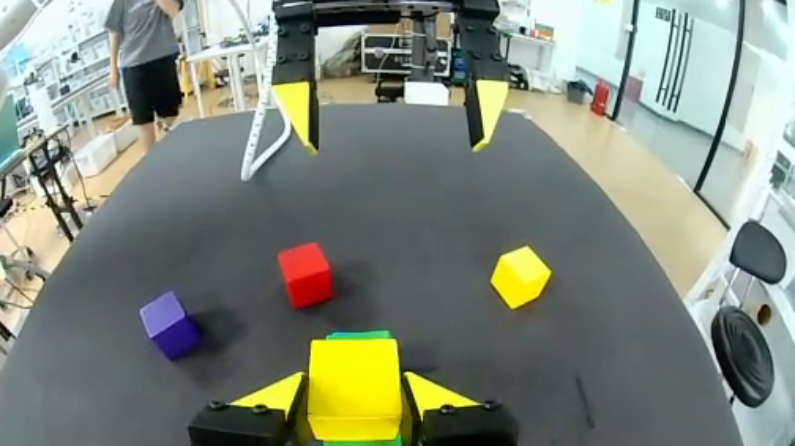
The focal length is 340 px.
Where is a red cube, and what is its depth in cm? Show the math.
Pixel: (305, 268)
Endpoints: (299, 246), (315, 303)
Span in pixels = √((315 - 299)² + (303 - 246)²) = 59 px
True span ≈ 4.2 cm
Distance = focal length · true span / span in pixels = 340 · 4.2 / 59 = 24.2 cm
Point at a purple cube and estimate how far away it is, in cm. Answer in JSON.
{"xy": [169, 323], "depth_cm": 18.4}
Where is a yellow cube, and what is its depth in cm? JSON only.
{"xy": [519, 279], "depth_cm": 21.9}
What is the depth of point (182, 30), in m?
2.839
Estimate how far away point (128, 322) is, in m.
0.216
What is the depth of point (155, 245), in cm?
28.3
